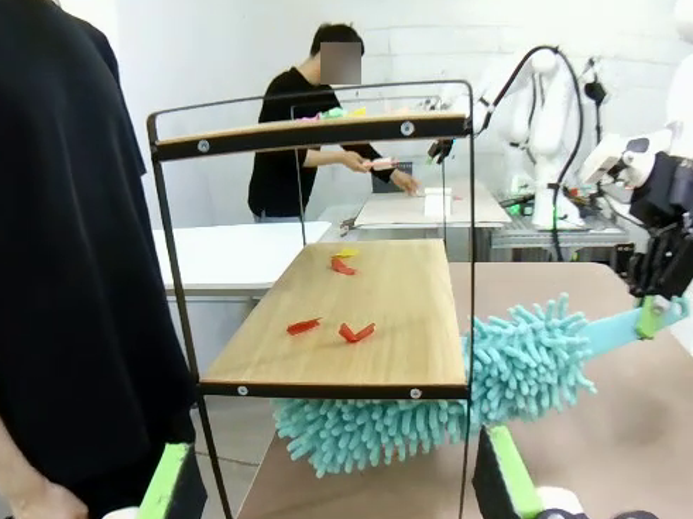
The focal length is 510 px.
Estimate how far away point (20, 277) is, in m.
0.450
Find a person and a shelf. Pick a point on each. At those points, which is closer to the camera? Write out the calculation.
Person: at (3, 202), depth ≈ 42.3 cm
Shelf: at (340, 308), depth ≈ 48.9 cm
Depths: 42.3 < 48.9
Closer to the camera: person
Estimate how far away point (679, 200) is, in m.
0.373
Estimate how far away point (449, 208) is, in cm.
203.1
